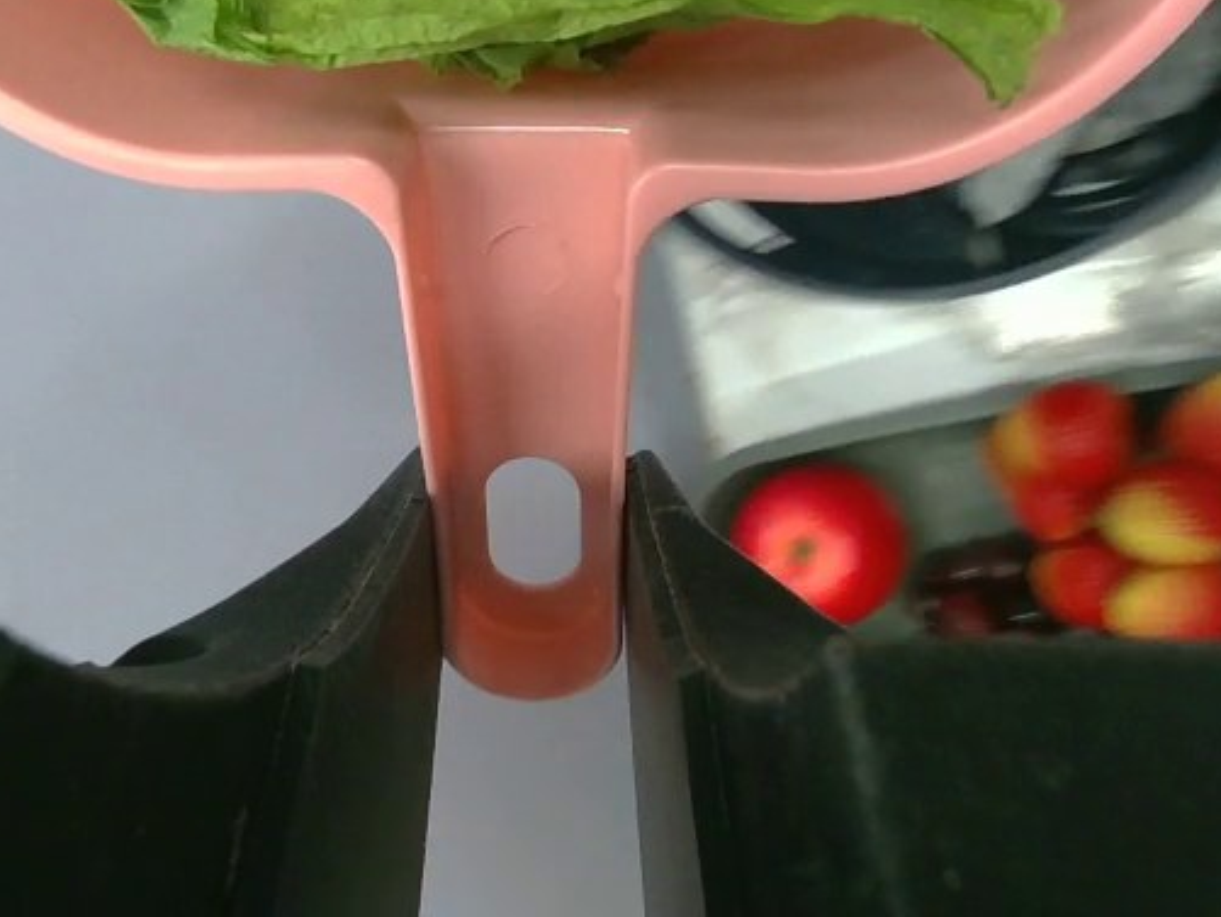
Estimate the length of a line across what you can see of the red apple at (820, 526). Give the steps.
Physical size ≈ 7.3 cm
Endpoints: (763, 484), (898, 584)
Apparent size = √((898 - 763)² + (584 - 484)²) = 168 px
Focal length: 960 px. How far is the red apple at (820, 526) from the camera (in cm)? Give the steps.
Depth = focal length × physical size / apparent size = 960 × 7.3 / 168 = 41.7 cm
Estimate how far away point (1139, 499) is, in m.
0.311
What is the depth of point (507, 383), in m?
0.116
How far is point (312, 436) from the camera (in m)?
0.352
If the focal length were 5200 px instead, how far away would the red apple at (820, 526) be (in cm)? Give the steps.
Depth = focal length × physical size / apparent size = 5200 × 7.3 / 168 = 226.0 cm
